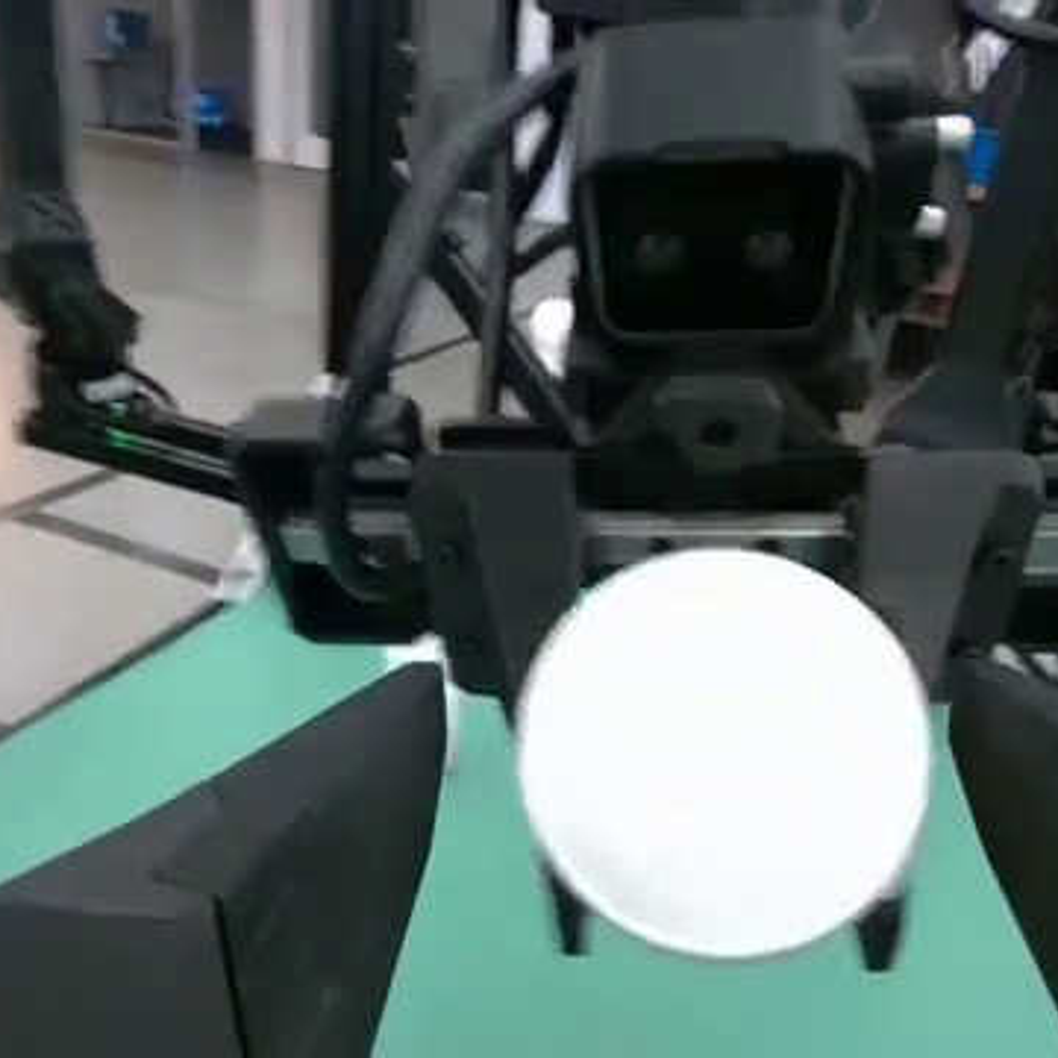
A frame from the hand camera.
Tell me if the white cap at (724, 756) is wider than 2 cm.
yes

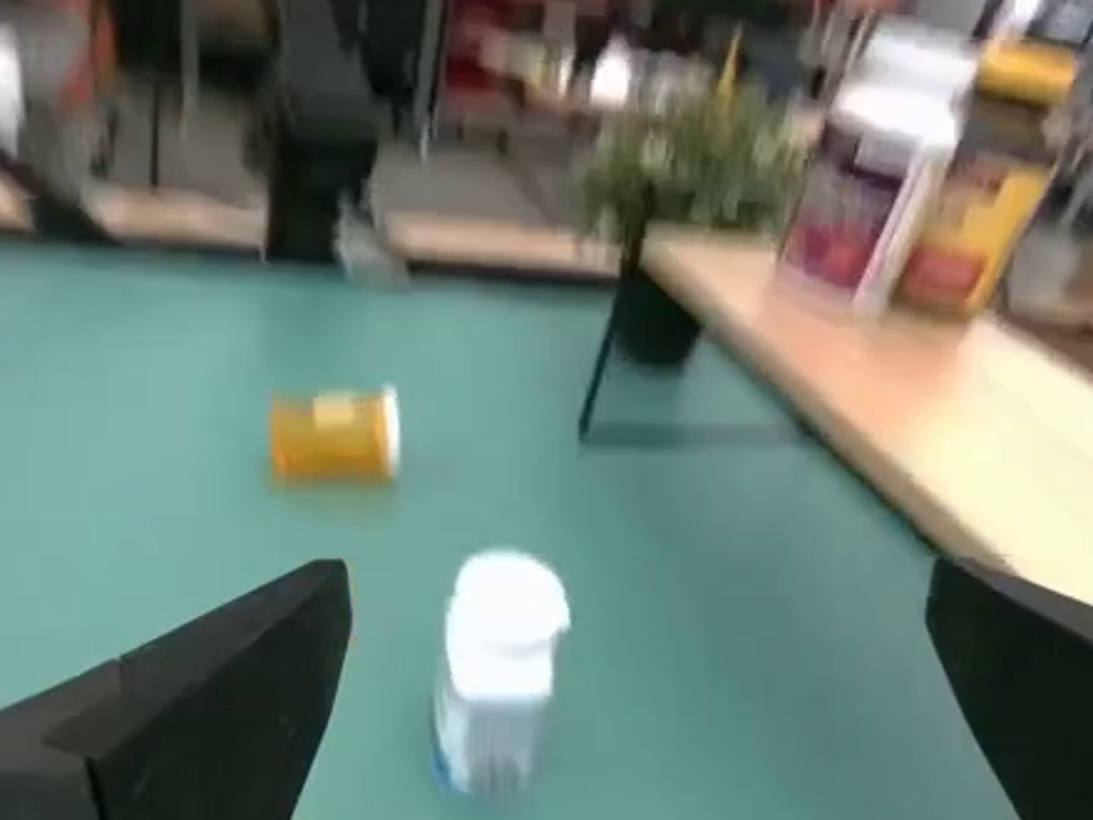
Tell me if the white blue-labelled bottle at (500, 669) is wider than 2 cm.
yes

